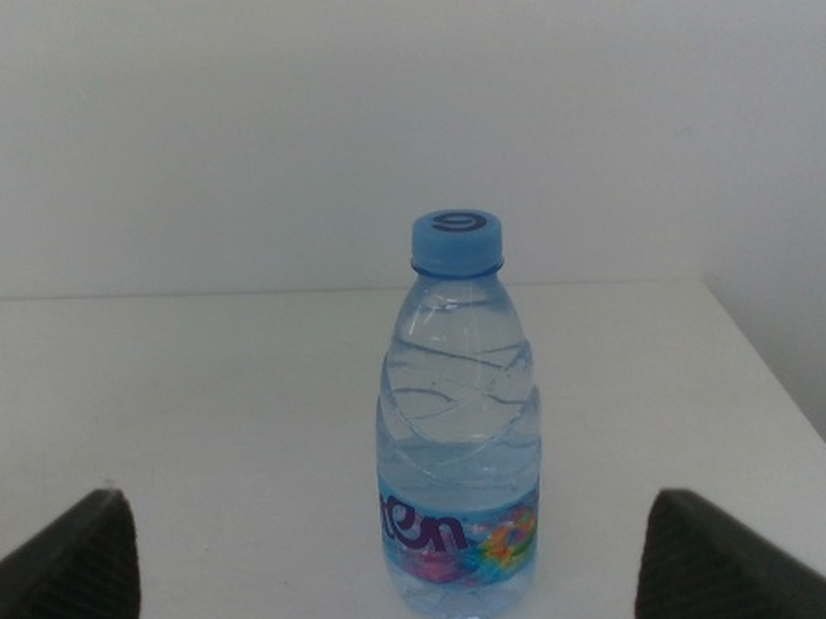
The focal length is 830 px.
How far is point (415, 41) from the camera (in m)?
0.55
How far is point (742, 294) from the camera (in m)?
0.63
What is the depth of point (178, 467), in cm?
44.6
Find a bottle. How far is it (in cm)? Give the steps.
Location: (457, 401)
Edge pixels: (377, 416), (538, 416)
Apparent span = 538 − 377 = 161 px
Real span ≈ 6.0 cm
Depth = focal length × real span ÷ apparent span = 830 × 6.0 ÷ 161 = 30.9 cm
